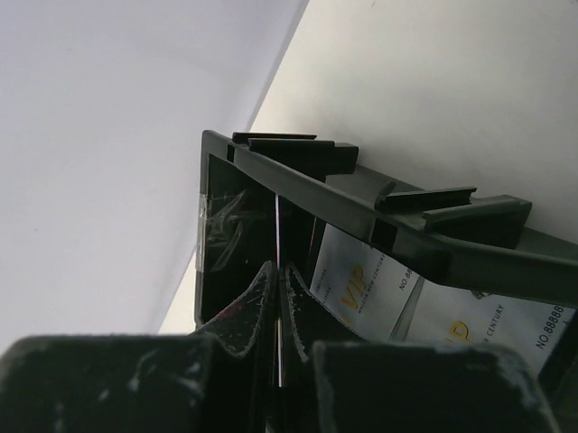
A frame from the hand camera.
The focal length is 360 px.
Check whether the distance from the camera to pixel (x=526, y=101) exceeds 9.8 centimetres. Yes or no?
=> yes
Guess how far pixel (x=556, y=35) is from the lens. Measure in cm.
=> 11.7
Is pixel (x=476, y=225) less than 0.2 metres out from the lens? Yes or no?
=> yes
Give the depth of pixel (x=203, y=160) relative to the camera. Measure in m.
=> 0.181
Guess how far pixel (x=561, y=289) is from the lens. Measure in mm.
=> 75
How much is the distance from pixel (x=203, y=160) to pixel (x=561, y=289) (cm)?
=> 15.4
